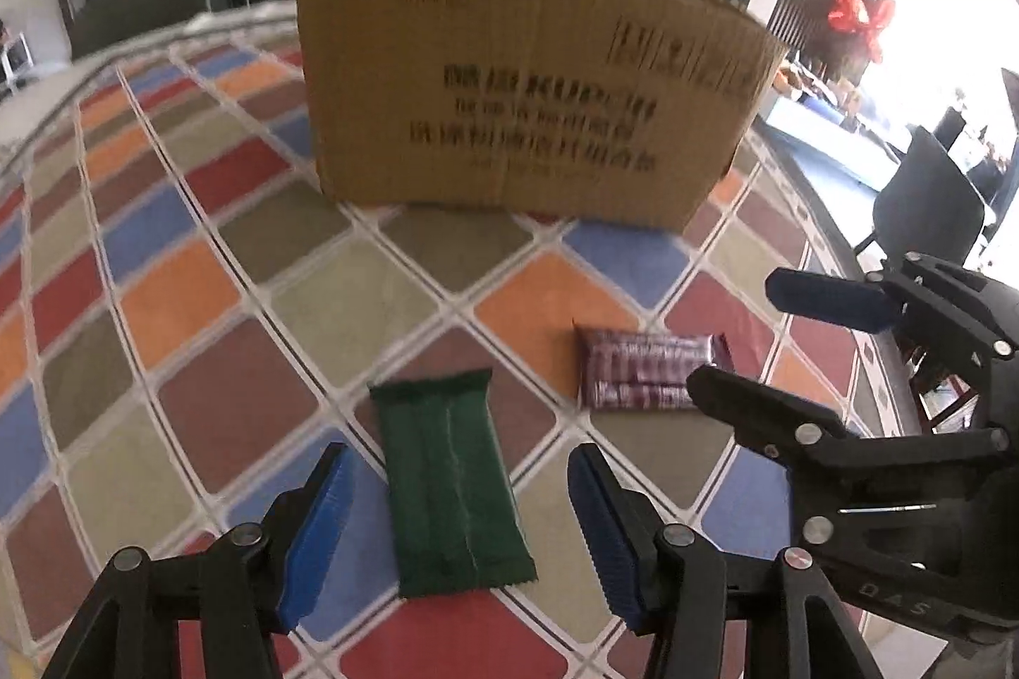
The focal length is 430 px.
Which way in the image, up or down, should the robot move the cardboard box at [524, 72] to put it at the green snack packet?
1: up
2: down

2

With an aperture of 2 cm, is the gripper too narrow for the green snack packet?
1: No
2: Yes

2

